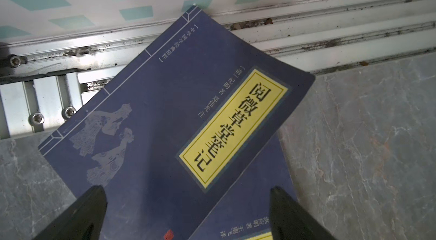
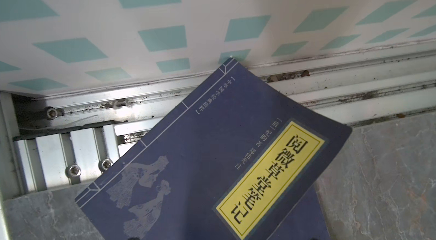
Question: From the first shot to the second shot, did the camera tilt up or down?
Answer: up

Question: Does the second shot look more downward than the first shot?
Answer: no

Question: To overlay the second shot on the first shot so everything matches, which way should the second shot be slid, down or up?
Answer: up

